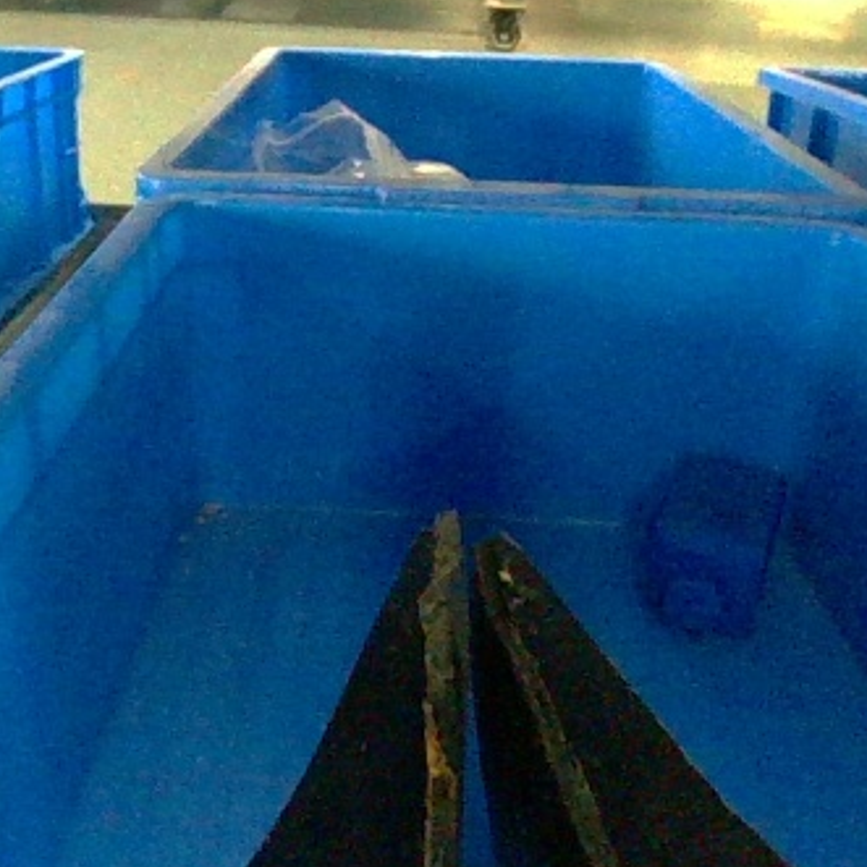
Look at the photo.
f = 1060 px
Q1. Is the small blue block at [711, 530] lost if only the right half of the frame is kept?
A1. No.

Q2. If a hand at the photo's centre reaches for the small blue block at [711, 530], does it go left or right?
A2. Right.

